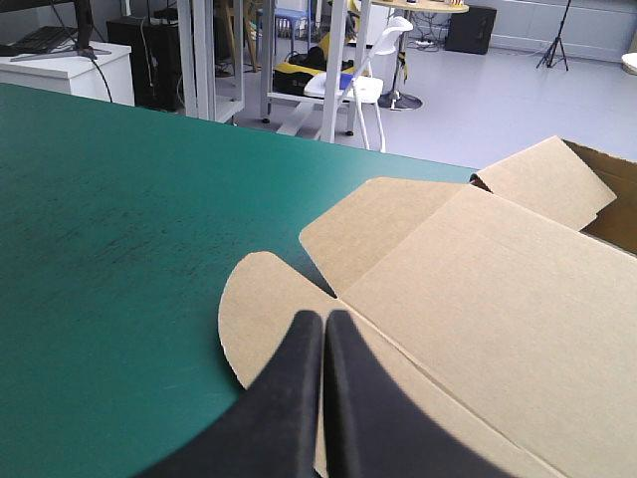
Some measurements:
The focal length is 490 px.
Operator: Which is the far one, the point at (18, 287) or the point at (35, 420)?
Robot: the point at (18, 287)
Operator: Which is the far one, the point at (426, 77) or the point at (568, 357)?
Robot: the point at (426, 77)
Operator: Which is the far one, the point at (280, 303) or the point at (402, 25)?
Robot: the point at (402, 25)
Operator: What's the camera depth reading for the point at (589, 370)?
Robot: about 13.1 inches
